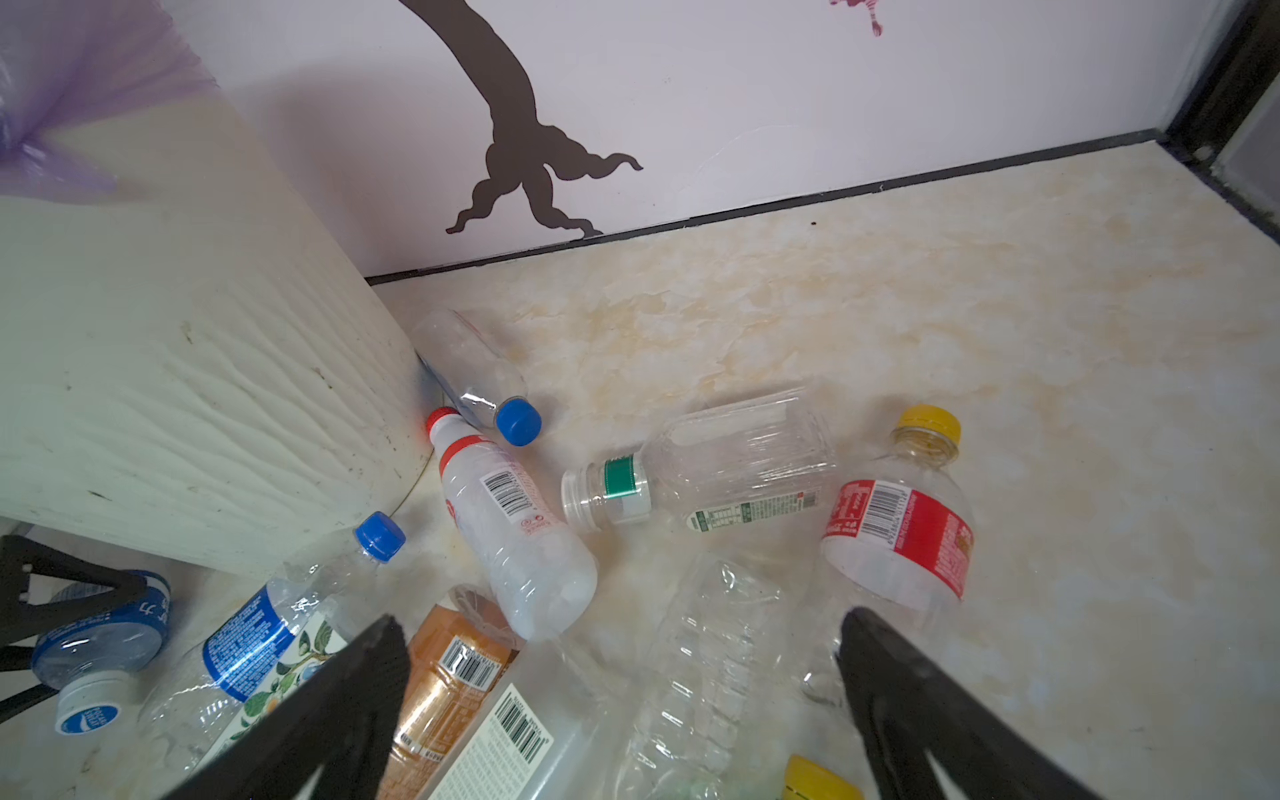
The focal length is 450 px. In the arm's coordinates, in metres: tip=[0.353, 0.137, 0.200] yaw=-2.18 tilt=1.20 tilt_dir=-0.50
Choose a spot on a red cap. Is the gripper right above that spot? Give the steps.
Red cap: at (442, 419)
Where the gripper would land: (718, 728)
Error right in the picture ≈ -0.189 m
Error up in the picture ≈ 0.195 m
Picture right, in the arm's axes = (cos(yaw), sin(yaw)) = (cos(-2.18), sin(-2.18)) = (-0.572, -0.820)
Picture up, in the arm's axes = (-sin(yaw), cos(yaw)) = (0.820, -0.572)
Move = error right × picture right + error up × picture up = -0.189 × (-0.572, -0.820) + 0.195 × (0.820, -0.572) = (0.268, 0.043) m
New position = tip + move = (0.353, 0.137) + (0.268, 0.043) = (0.621, 0.180) m
Distance to move = √(0.268² + 0.043²) = 0.271 m
Lined up (within 0.02 m)? 0.271 ≥ 0.02, so no
